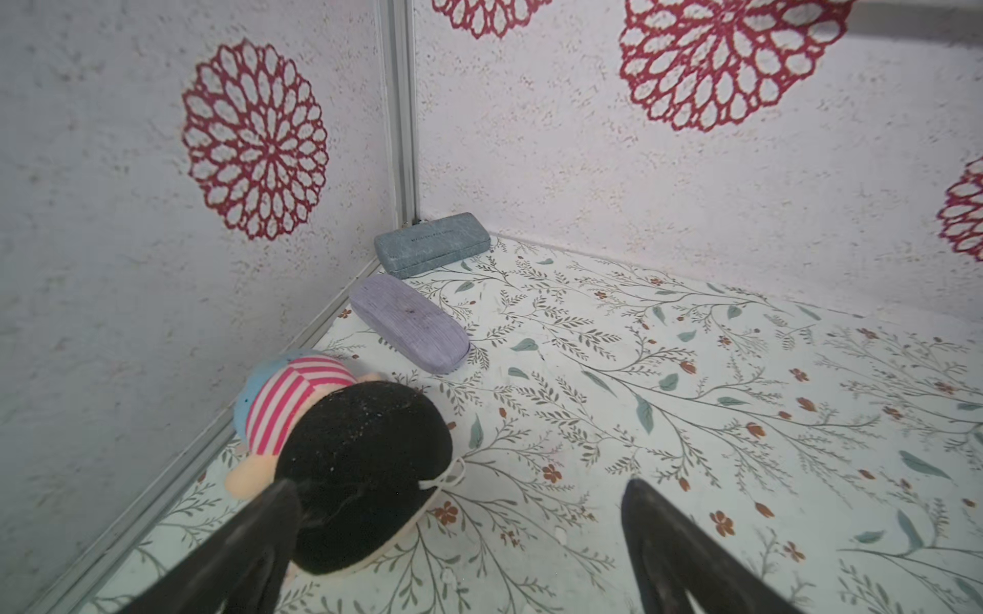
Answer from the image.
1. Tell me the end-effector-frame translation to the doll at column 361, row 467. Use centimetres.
left: 5.8 cm; down: 6.9 cm; forward: 6.6 cm
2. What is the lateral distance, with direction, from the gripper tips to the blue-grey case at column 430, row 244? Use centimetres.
left: 5.3 cm
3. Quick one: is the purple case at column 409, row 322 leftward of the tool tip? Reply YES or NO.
YES
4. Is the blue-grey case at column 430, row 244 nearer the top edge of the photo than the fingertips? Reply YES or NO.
YES
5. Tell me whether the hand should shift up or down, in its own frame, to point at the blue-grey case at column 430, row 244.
down
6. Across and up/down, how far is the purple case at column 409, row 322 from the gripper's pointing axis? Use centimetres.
left: 6.2 cm; down: 8.8 cm
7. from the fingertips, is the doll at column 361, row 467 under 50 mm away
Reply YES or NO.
NO
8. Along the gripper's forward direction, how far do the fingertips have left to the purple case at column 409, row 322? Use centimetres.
24.9 cm
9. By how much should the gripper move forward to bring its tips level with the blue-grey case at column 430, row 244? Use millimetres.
394 mm
